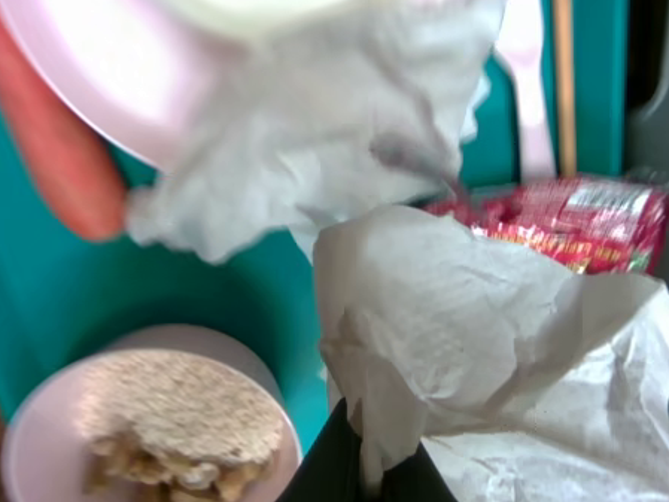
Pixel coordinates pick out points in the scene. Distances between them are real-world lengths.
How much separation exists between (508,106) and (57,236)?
0.213 m

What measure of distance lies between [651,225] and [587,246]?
25mm

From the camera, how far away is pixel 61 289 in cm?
23.1

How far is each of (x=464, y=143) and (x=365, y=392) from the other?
0.540ft

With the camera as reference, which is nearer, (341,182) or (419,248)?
(419,248)

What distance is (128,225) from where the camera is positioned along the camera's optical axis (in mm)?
203

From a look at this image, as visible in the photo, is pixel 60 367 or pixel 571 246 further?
pixel 60 367

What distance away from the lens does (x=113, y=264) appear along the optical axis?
230 mm

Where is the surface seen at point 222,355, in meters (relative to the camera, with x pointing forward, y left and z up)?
(0.204, 0.046, -0.043)

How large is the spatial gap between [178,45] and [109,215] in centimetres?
7.3

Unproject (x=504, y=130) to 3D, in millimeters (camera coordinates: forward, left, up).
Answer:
(222, -80, 57)

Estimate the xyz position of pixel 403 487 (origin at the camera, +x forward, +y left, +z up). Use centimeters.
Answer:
(6.0, -0.9, -3.0)

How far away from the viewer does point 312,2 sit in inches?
7.69

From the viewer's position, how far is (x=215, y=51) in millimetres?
199

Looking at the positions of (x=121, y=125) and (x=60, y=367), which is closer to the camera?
(x=121, y=125)

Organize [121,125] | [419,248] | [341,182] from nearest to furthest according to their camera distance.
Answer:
[419,248]
[341,182]
[121,125]

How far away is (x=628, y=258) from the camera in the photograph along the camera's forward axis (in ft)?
0.584

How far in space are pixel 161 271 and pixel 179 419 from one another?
7.0cm

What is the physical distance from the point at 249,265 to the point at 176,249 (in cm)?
3.4

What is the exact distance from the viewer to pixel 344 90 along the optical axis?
0.164m

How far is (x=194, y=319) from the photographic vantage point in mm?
240

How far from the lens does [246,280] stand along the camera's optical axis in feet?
0.775

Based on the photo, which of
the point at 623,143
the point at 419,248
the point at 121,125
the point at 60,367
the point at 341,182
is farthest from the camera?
the point at 60,367
